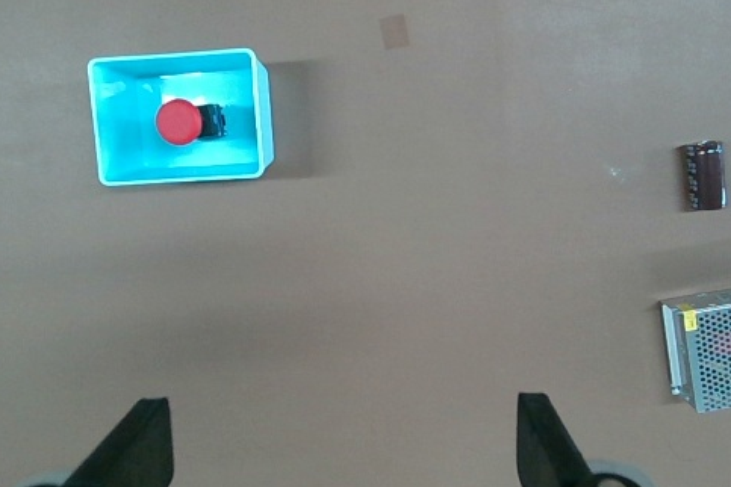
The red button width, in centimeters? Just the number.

3.8

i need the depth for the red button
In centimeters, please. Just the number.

48.4

